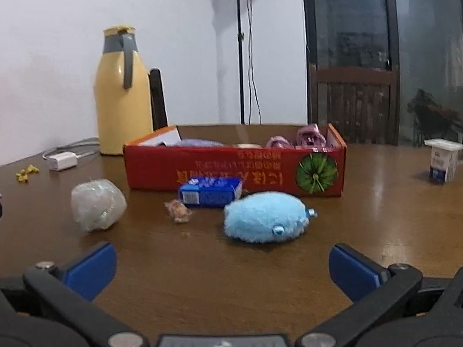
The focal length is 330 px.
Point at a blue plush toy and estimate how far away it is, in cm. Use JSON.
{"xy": [263, 217], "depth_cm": 31.9}
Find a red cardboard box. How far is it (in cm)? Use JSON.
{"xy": [155, 167], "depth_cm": 48.3}
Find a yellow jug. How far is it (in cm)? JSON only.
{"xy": [123, 97], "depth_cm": 72.1}
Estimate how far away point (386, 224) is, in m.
0.34
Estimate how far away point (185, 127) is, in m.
0.70
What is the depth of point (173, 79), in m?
1.63
